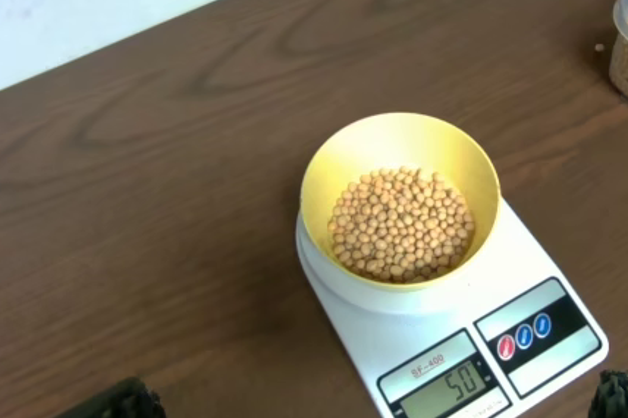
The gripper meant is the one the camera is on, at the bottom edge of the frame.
(1) teleop check: sideways distance from claw to the scale located at [492, 364]?
Solution: Best guess: 7.4cm right.
(2) need to line the fingers up with the bowl located at [470, 159], which way, left or right?
Solution: That's right.
(3) The beans located at [401, 225] on the left side of the tool?
Solution: no
(4) Is the bowl located at [470, 159] beyond where the jaws end up after a 9.5cm advance along their pointing direction?
Solution: yes
